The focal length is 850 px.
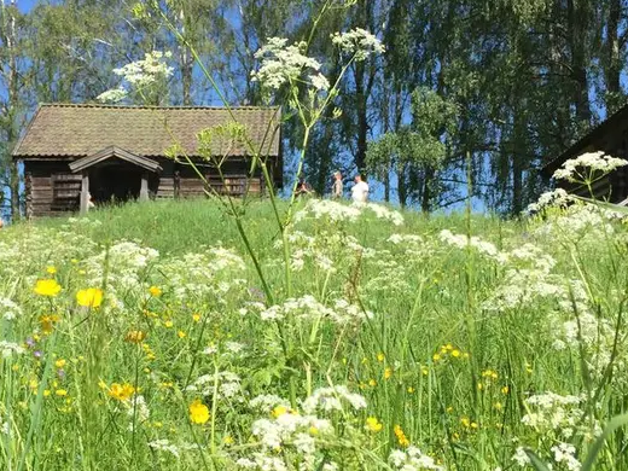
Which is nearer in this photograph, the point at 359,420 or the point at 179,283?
the point at 359,420

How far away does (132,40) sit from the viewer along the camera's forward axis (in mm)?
36144

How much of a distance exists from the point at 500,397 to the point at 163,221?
1451cm

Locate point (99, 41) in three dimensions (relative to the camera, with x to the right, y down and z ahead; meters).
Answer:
(-8.89, -8.02, 35.11)

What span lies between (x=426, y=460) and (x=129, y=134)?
29148 mm

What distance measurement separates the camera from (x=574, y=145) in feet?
76.6

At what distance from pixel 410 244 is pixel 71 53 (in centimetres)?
3349

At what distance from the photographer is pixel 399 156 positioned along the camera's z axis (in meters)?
28.8

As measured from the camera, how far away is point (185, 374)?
279cm

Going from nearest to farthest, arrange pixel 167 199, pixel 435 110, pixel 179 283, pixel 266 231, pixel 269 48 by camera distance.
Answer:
pixel 269 48, pixel 179 283, pixel 266 231, pixel 167 199, pixel 435 110

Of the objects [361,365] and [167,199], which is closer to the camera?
[361,365]

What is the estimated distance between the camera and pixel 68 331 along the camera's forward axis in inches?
89.7

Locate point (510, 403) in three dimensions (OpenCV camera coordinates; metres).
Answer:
(0.60, 0.52, 2.68)

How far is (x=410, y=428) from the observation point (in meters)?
2.34

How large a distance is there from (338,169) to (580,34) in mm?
10449

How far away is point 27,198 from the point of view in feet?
94.3

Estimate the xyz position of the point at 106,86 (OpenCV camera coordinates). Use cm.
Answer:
(-917, -659, 3744)

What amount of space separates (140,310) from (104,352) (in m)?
1.66

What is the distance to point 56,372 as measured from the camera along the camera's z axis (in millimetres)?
2835

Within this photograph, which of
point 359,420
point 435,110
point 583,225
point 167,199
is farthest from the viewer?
point 435,110

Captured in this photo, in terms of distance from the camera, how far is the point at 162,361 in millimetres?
3307

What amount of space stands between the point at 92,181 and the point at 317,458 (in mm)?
28984

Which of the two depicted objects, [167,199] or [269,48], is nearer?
[269,48]
